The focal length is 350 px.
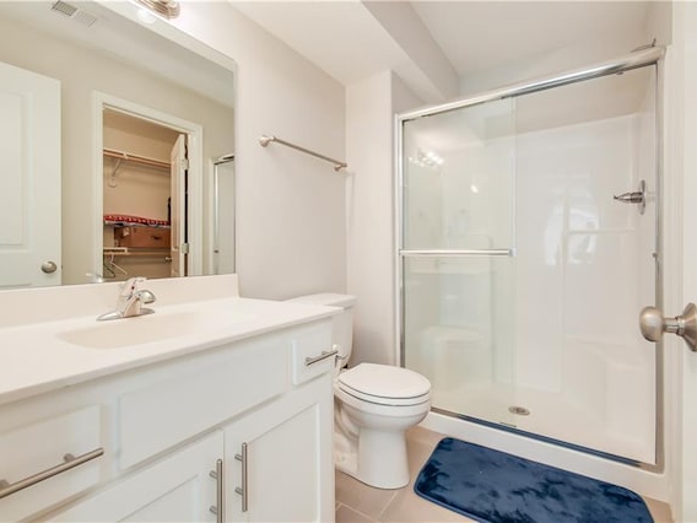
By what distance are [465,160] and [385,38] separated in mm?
920

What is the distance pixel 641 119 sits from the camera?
2150 mm

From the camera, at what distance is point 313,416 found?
3.56 feet

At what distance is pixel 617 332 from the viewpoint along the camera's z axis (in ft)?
7.40

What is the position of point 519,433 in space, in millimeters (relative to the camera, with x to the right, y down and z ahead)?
(871, 883, 1843)

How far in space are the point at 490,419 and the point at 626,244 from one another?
4.53 feet

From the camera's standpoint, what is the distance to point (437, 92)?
2450 mm

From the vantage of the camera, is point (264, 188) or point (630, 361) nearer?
point (264, 188)

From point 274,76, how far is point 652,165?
199 cm

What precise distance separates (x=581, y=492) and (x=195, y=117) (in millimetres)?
2254

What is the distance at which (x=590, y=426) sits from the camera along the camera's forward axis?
2.02 m

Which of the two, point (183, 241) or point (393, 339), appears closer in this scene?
point (183, 241)

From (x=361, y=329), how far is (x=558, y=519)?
1.24 m

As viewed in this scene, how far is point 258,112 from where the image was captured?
1633 millimetres

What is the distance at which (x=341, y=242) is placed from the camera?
2.23m

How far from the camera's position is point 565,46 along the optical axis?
235 centimetres

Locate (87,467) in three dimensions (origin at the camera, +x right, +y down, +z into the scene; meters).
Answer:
(-0.43, 0.34, 0.55)

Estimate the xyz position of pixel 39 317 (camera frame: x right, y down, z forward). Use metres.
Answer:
(-0.86, 0.15, 0.93)

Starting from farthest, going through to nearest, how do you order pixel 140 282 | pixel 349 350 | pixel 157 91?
1. pixel 349 350
2. pixel 157 91
3. pixel 140 282

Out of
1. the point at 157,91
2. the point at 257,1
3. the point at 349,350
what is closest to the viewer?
the point at 157,91

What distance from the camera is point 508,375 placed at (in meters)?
2.30

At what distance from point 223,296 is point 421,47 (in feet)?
5.96
